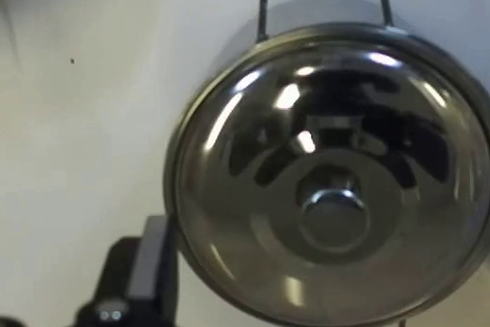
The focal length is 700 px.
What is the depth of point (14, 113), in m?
0.271
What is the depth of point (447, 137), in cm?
18.1
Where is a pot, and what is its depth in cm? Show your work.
Location: (340, 154)
Edges: (246, 311), (423, 39)
Apparent size = √((423 - 246)² + (311 - 39)²) = 325 px
Actual size ≈ 9.0 cm
Distance = focal length × actual size / apparent size = 700 × 9.0 / 325 = 19.4 cm
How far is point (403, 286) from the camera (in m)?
0.194
